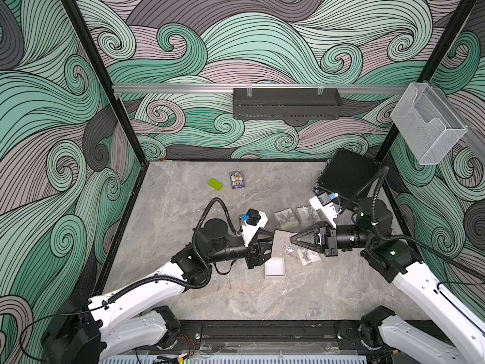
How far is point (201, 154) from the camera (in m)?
1.24
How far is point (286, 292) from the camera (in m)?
0.83
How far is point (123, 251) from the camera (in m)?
0.93
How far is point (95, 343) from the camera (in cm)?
39.8
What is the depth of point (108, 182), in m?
0.99
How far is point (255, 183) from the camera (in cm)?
114.1
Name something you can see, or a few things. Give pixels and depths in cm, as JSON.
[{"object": "green rectangular block", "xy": [213, 182], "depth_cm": 112.0}, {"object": "white slotted cable duct", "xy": [347, 363], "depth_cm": 71.3}]
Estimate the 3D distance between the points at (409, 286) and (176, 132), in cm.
103.5
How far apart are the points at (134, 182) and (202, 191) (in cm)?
35.7
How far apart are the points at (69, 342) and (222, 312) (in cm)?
45.6
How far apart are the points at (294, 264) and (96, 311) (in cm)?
64.0
